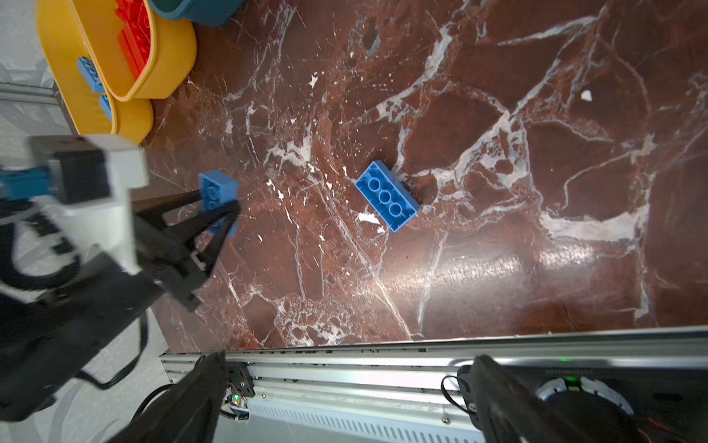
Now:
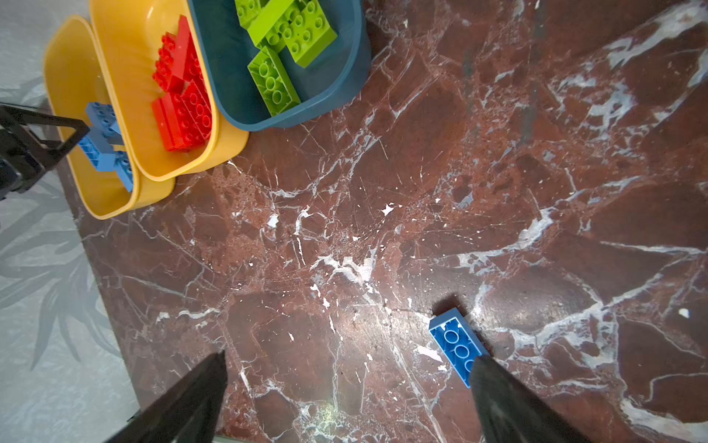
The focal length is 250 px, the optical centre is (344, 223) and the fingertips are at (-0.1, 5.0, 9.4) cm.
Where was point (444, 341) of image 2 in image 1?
[368, 191]
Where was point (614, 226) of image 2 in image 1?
[508, 21]
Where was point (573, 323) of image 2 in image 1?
[485, 144]
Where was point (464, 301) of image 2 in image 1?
[388, 154]
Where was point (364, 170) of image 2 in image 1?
[289, 47]
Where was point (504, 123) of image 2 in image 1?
out of view
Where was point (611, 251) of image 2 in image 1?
[508, 50]
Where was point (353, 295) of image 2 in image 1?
[300, 180]
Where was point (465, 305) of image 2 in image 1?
[390, 158]
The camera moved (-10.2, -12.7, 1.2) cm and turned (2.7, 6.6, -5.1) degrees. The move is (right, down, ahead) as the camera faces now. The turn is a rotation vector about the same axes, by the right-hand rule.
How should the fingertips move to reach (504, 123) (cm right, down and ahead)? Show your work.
Match in image 1: out of view, so can't triangulate
Depth ≈ 21.6 cm
Right of the camera ≈ 13.9 cm
Down from the camera ≈ -8.1 cm
From the fingertips = (right, down, depth) − fingertips = (13.9, -8.1, 21.6) − (-0.1, 5.0, 9.4) = (14.0, -13.1, 12.2) cm
Between the fingers? no
